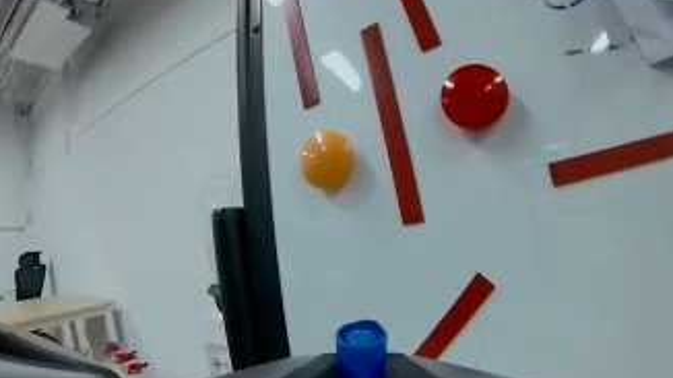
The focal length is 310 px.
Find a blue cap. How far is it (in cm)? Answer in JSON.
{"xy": [362, 341], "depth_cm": 10.1}
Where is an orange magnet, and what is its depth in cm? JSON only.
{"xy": [329, 155], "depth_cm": 15.0}
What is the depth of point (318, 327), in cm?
16.3
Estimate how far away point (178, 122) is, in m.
1.555
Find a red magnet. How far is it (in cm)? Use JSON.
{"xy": [475, 96], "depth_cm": 12.6}
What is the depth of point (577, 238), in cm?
11.8
